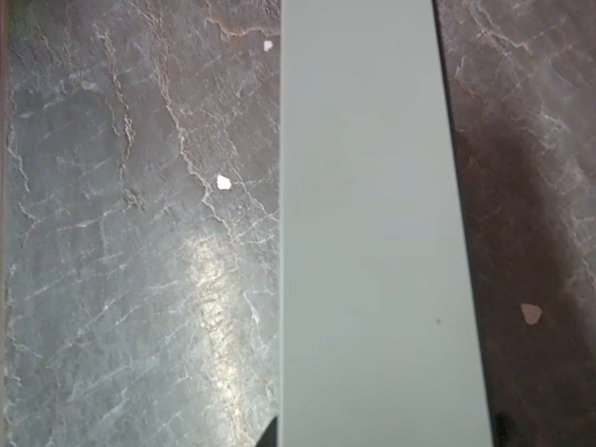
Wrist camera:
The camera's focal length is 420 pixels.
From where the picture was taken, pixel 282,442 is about 8.2 cm away.
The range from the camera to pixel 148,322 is 21.4 cm.
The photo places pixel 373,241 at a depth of 9.0 cm.
